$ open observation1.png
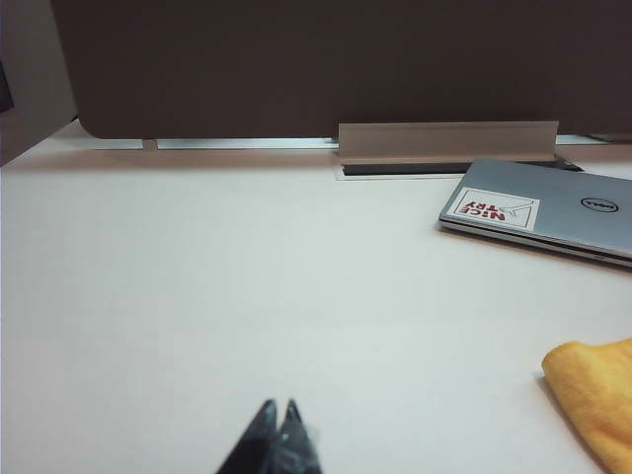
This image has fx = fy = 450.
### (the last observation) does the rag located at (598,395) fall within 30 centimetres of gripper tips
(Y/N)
Y

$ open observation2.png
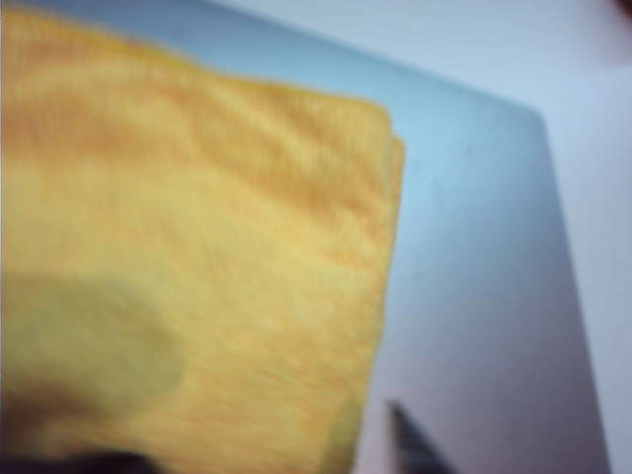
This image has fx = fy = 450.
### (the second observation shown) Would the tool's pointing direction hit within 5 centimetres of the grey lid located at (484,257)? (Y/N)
N

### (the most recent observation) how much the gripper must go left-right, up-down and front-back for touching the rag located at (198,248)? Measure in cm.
2.7 centimetres left, 1.5 centimetres up, 4.6 centimetres forward

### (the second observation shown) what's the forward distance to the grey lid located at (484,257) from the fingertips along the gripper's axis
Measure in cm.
~10.3 centimetres

